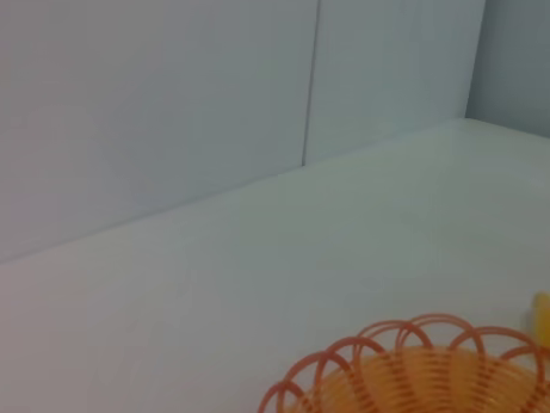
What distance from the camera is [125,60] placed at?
0.52 metres

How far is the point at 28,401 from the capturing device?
374mm

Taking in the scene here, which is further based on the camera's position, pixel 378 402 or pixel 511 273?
pixel 511 273

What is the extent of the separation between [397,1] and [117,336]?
0.51 meters

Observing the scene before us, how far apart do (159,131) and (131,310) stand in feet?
0.55

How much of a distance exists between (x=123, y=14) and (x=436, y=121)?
0.55 m

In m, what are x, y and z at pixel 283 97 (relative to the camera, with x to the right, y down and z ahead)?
(0.008, -0.103, 0.680)

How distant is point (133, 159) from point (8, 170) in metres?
0.10

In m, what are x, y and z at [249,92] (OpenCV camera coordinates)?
(-0.022, -0.101, 0.641)

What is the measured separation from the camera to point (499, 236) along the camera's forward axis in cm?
61.4

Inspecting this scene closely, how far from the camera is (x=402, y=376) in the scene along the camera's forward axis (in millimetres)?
351

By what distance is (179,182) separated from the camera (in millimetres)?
610

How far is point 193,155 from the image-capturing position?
2.006 ft

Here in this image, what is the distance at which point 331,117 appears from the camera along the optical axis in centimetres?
75.5

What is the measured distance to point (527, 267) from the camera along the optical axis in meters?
0.56

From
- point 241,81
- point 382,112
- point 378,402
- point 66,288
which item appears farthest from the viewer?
point 382,112

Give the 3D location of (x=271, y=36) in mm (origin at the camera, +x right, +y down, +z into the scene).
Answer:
(-3, -151, 639)

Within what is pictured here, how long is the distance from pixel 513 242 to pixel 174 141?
293 mm

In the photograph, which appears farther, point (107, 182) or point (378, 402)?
point (107, 182)

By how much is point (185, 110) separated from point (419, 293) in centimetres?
23.5

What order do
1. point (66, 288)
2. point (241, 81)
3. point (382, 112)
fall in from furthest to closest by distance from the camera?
point (382, 112) → point (241, 81) → point (66, 288)

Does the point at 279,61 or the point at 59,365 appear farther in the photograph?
the point at 279,61

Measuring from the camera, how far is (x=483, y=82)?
1.02 m
